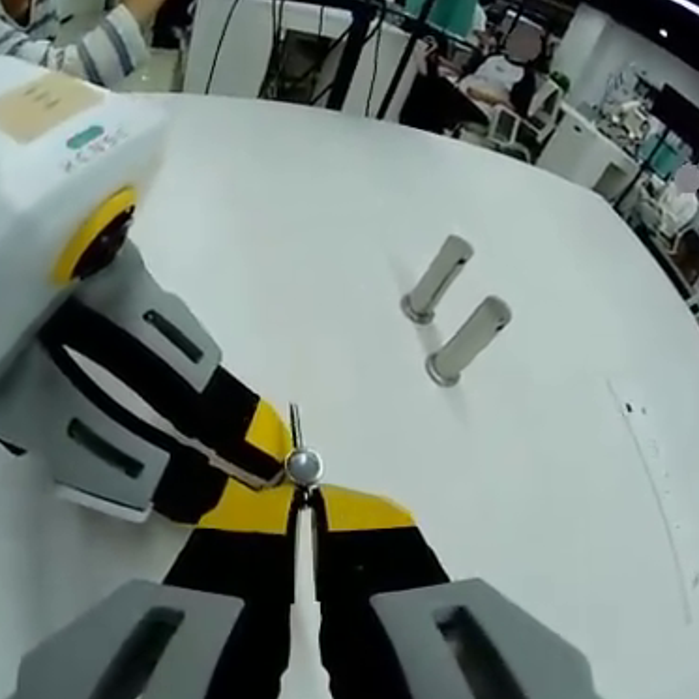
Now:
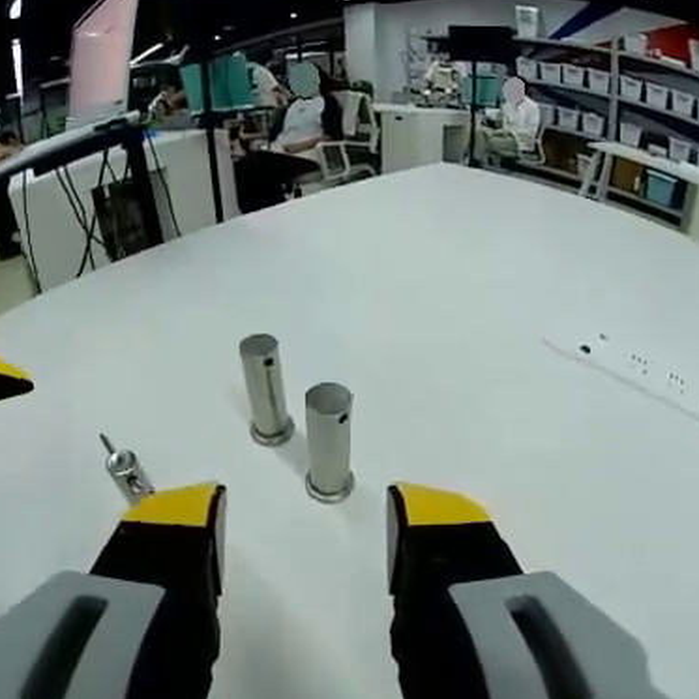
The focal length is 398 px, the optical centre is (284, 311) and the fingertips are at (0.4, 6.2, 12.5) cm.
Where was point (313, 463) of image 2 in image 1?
[445, 350]
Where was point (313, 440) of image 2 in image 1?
[464, 333]
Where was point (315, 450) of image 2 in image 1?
[458, 341]
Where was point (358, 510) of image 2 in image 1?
[452, 400]
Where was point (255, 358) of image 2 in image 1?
[454, 254]
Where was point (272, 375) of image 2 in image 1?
[454, 272]
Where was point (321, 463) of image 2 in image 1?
[450, 353]
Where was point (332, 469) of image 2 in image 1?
[454, 362]
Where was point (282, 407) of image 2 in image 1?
[437, 299]
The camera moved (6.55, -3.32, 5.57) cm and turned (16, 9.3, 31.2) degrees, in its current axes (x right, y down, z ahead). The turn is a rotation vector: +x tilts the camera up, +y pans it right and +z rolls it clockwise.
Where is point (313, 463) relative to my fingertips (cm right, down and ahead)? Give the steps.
Match in image 1: (445, 350)
Lens distortion: too large to triangulate
Estimated depth ≈ 17.3 cm
Right of the camera ≈ 1.3 cm
Down from the camera ≈ 7.0 cm
From the fingertips = (right, down, depth) − fingertips = (1.3, 7.0, 17.3) − (0.4, 6.2, 12.5) = (0.9, 0.8, 4.8) cm
If I closed now, would that point be between the fingertips? no
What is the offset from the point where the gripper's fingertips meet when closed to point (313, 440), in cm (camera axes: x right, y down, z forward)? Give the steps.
Match in image 1: (464, 333)
Lens distortion: too large to triangulate
Estimated depth ≈ 16.3 cm
Right of the camera ≈ 1.2 cm
Down from the camera ≈ 5.5 cm
From the fingertips = (right, down, depth) − fingertips = (1.2, 5.5, 16.3) − (0.4, 6.2, 12.5) = (0.8, -0.7, 3.8) cm
If I closed now, would that point be between the fingertips? no
